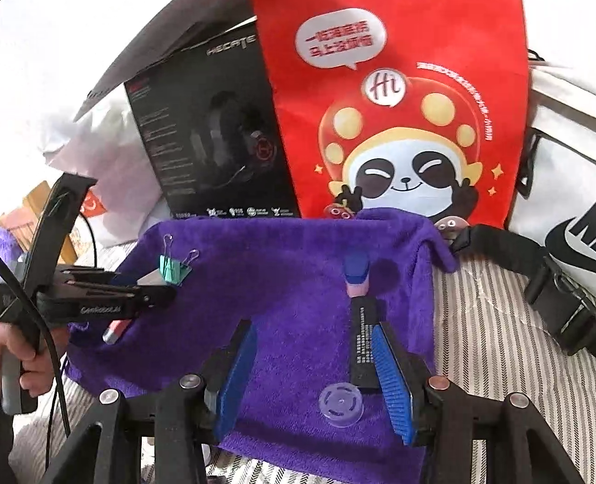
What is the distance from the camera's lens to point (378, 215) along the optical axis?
0.835ft

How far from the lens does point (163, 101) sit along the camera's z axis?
0.281 m

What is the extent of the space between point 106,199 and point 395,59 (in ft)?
1.268

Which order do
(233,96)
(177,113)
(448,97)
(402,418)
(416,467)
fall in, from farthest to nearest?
(177,113), (233,96), (448,97), (416,467), (402,418)

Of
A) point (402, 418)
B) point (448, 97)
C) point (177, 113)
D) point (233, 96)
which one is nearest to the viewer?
point (402, 418)

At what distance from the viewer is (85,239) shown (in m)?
0.427

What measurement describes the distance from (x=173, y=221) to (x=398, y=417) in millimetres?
342

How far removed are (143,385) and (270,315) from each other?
133mm

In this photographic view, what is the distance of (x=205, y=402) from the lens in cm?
7.0

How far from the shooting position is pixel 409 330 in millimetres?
180

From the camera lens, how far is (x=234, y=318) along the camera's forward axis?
239 mm

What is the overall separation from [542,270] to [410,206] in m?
0.138

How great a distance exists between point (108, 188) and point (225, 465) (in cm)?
36.1

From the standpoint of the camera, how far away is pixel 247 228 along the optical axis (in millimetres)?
299

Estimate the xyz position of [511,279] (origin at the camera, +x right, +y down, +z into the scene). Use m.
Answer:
(0.198, 0.033, 0.207)

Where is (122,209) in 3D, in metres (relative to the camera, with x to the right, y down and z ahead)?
(-0.259, -0.050, 0.357)

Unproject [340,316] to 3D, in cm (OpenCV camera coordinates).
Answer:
(3.4, 6.0, 21.9)

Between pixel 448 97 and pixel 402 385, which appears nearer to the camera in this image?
pixel 402 385

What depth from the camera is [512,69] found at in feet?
0.477

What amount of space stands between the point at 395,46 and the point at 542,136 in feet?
0.493

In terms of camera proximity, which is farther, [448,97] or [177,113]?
[177,113]

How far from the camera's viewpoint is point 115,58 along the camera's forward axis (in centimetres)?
16.7

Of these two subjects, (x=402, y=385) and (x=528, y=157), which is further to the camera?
(x=528, y=157)
